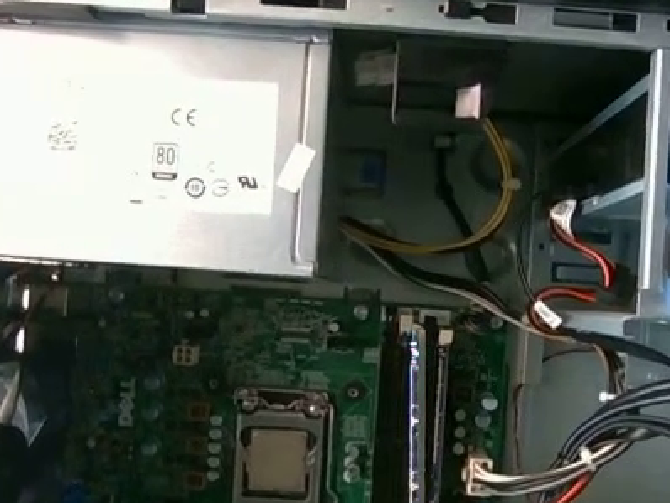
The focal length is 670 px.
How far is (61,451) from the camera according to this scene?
1.029 ft

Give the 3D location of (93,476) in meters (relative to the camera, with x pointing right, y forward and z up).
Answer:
(-0.130, 0.358, -0.121)

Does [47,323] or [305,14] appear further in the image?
[47,323]

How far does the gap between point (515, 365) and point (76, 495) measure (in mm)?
247

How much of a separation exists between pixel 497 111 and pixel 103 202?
0.722 feet

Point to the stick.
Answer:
(416, 421)

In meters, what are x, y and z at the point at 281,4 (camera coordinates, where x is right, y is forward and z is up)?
(-0.016, 0.217, 0.078)

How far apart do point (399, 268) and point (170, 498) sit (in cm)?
17.4

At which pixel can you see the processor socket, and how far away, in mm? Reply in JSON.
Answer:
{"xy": [276, 463], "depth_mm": 348}

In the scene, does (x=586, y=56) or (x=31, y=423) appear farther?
(x=31, y=423)

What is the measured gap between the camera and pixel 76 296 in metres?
0.354

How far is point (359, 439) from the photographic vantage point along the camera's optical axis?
1.155 feet

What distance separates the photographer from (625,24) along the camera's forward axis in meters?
0.208

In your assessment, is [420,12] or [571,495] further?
[571,495]

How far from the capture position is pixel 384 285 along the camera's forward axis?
1.197ft

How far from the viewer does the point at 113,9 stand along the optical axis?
21.9 centimetres

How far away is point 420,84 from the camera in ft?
0.733

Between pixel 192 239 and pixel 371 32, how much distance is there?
8.8cm

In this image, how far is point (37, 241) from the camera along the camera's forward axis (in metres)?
0.224
